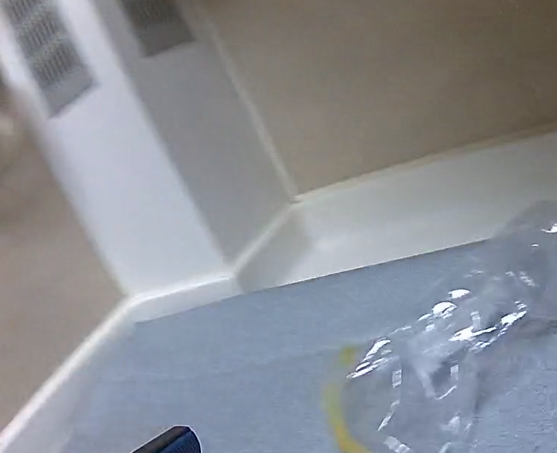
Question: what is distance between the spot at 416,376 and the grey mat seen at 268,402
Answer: Close to 12.6cm.

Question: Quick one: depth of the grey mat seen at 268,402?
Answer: 35.6cm from the camera.

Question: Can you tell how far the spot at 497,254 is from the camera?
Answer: Looks like 28.7cm.

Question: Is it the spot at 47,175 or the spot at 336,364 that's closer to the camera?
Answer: The closer one is the spot at 336,364.

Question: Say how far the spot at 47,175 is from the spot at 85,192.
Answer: Estimated: 4.7cm.

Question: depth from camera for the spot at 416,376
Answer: It's roughly 26.5cm from the lens.

